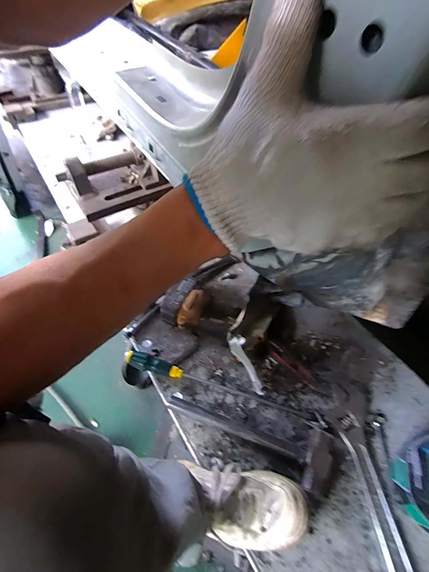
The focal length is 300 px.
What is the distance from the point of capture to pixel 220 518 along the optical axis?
1.531 feet

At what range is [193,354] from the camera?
70.0 centimetres

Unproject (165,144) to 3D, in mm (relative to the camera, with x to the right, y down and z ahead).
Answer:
(-66, -192, 412)

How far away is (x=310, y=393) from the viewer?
0.657m

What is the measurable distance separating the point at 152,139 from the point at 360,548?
74.0 cm

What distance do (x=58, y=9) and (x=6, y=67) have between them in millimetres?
2217

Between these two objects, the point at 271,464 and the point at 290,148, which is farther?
the point at 271,464

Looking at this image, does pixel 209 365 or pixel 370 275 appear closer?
pixel 370 275

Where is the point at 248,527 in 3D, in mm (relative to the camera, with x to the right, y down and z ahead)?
(51, 371, 467)

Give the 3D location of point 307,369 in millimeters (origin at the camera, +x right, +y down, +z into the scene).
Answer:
(208, 187, 681)

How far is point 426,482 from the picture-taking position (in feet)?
1.599

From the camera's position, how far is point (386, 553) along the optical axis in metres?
0.500

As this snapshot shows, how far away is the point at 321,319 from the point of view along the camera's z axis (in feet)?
2.537

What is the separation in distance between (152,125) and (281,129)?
0.315m

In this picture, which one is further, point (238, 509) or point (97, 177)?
point (97, 177)

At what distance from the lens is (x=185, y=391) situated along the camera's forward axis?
0.653 metres

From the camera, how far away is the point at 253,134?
172mm

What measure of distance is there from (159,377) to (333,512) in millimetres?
407

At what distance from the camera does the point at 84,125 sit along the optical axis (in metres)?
1.352

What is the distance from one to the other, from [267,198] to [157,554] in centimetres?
23.1

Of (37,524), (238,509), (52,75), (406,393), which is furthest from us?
(52,75)

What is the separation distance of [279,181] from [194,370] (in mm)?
562

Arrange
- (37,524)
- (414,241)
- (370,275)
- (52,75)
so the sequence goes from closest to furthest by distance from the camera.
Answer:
(37,524), (414,241), (370,275), (52,75)
